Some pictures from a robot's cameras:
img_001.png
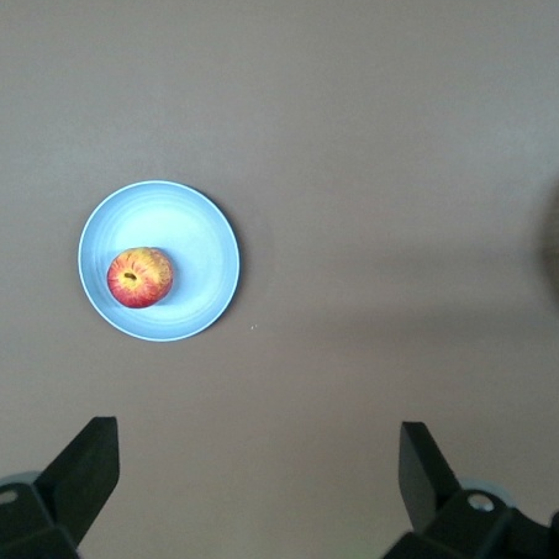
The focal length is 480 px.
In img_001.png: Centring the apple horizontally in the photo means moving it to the right.
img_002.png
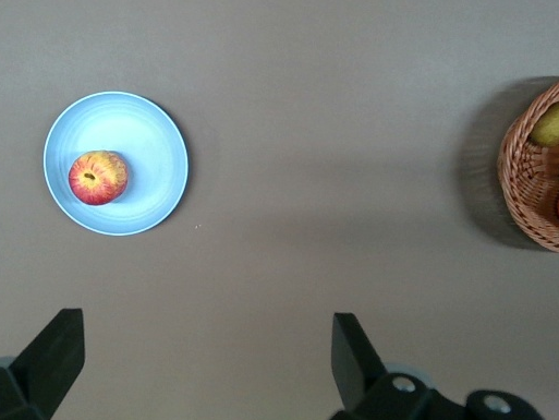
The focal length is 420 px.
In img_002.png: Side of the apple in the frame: left.
